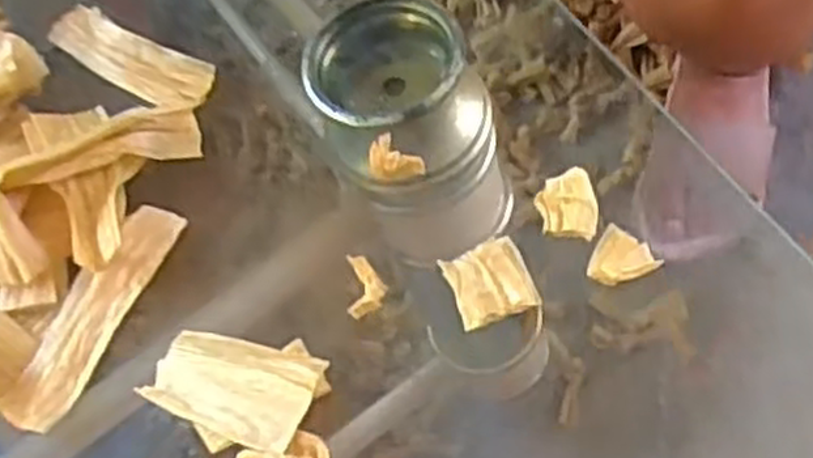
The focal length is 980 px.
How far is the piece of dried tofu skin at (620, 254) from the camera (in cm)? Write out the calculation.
Opposite edges: (603, 231), (662, 265)
Real span ≈ 2.5 cm
Span in pixels = √((662 − 603)² + (265 − 231)²) = 68 px
Depth = focal length × real span ÷ span in pixels = 980 × 2.5 ÷ 68 = 36.0 cm
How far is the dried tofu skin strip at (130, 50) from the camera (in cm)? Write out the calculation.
Opposite edges: (54, 22), (207, 98)
Real span ≈ 7.7 cm
Span in pixels = √((207 − 54)² + (98 − 22)²) = 171 px
Depth = focal length × real span ÷ span in pixels = 980 × 7.7 ÷ 171 = 44.1 cm
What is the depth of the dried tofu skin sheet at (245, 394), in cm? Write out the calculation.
Opposite edges: (138, 389), (329, 387)
Real span ≈ 7.0 cm
Span in pixels = √((329 − 138)² + (389 − 387)²) = 191 px
Depth = focal length × real span ÷ span in pixels = 980 × 7.0 ÷ 191 = 35.9 cm
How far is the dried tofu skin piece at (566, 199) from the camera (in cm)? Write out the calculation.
Opposite edges: (572, 167), (572, 237)
Real span ≈ 2.7 cm
Span in pixels = 237 − 167 = 70 px
Depth = focal length × real span ÷ span in pixels = 980 × 2.7 ÷ 70 = 37.8 cm
